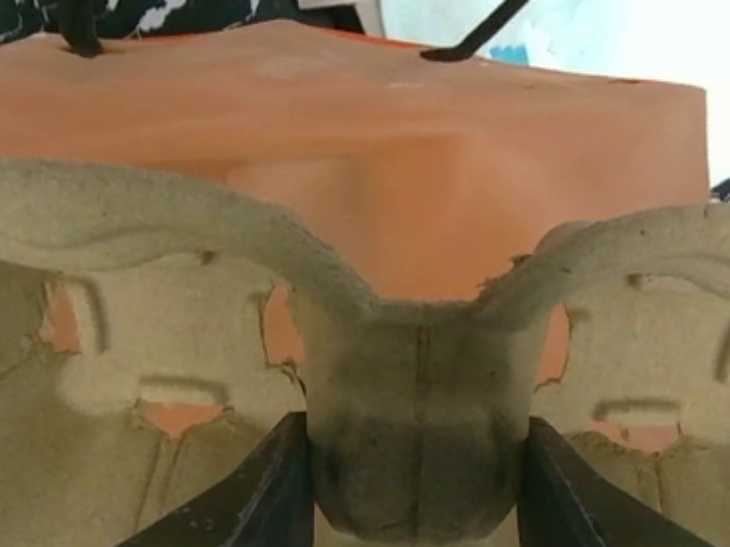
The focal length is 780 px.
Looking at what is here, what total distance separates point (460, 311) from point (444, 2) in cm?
34.6

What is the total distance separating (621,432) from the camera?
0.173m

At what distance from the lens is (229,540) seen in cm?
8.5

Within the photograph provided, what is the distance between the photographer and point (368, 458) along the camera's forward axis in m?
0.125

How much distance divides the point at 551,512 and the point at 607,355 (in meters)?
0.073

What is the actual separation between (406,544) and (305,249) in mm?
58

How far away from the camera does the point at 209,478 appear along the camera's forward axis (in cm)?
16.9

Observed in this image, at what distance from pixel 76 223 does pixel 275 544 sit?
5.2 centimetres

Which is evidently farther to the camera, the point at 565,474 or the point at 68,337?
the point at 68,337

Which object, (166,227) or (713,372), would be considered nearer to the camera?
(166,227)

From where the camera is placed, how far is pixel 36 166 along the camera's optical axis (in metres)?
0.109

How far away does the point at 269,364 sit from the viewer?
0.166 m

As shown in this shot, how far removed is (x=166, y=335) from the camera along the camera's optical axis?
6.54 inches

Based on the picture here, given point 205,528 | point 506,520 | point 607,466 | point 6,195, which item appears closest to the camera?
point 205,528

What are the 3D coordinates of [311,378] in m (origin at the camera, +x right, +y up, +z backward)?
(-0.008, -0.017, -0.126)

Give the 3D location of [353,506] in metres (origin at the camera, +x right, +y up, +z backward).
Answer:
(-0.002, -0.039, -0.130)

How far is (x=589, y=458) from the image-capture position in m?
0.167
